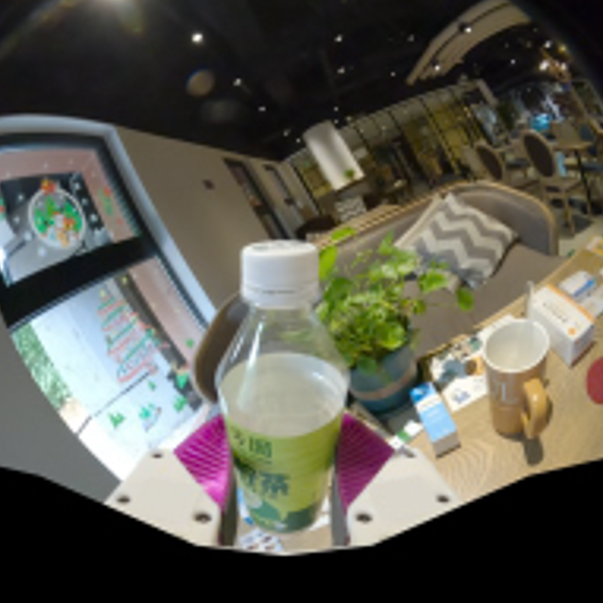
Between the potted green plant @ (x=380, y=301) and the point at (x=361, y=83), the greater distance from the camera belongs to the point at (x=361, y=83).
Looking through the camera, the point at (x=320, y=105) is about 13.2 feet away.
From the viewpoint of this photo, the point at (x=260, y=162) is 15.6 feet away.
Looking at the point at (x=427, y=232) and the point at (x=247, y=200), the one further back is the point at (x=247, y=200).
